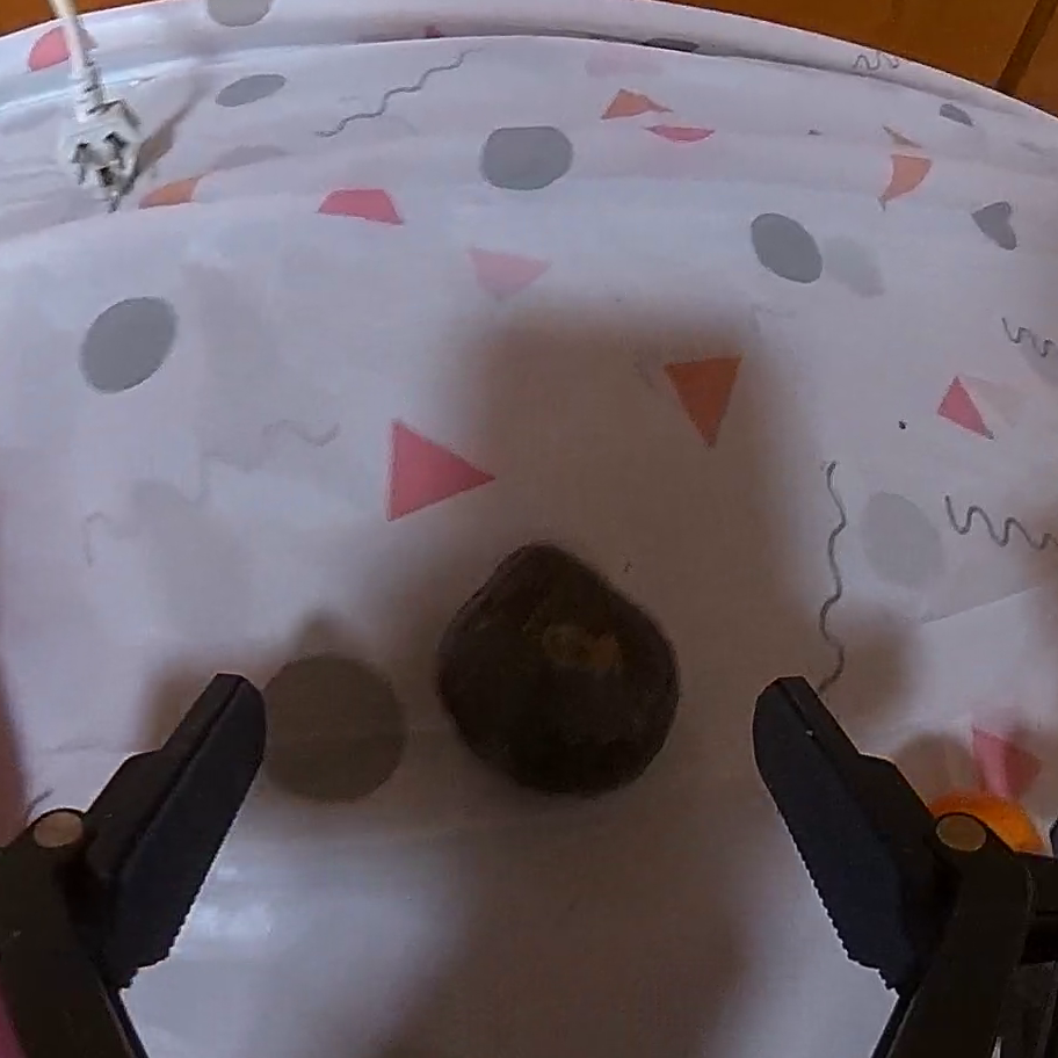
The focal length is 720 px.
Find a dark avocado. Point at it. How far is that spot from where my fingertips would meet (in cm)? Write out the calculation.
Where the fingertips would meet: pixel (506, 669), depth ≈ 13.1 cm
Dark avocado: pixel (558, 671), depth ≈ 12.1 cm
Forward = object depth - fingertip depth = 12.1 - 13.1 = -1.0 cm
Right of the fingertips ≈ 0.9 cm
Down from the fingertips ≈ -0.2 cm
Distance = sqrt(forward^2 + right^2 + down^2) = sqrt((-1.0)^2 + 0.9^2 + (-0.2)^2) = 1.4 cm
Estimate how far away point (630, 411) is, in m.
0.188
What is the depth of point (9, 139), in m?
0.234
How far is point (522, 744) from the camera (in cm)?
11.4
